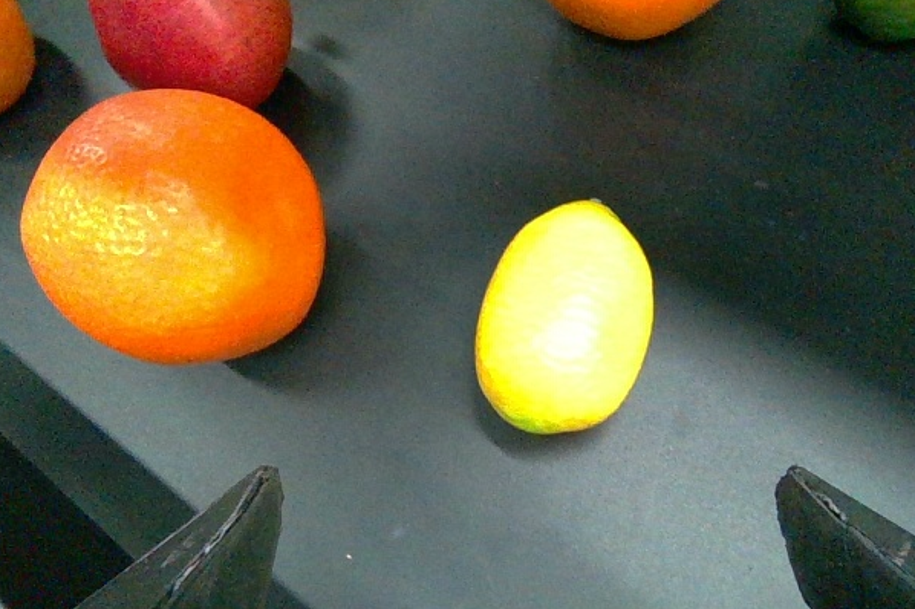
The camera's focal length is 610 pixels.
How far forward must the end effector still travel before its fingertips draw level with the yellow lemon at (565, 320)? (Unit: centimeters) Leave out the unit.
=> 8.5
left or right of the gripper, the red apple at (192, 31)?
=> left
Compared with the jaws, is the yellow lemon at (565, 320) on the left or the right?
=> right
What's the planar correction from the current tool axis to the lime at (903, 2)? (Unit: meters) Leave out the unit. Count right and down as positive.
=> [+0.156, -0.070]
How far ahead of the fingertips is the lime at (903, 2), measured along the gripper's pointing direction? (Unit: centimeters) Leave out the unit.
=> 19.3
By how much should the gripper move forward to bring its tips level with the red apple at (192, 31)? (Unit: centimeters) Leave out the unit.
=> 18.8
